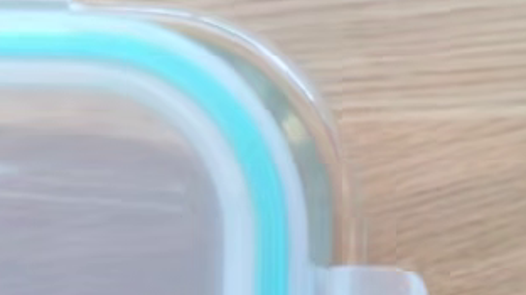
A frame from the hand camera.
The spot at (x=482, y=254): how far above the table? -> 0.000 metres
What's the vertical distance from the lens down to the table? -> 0.220 metres
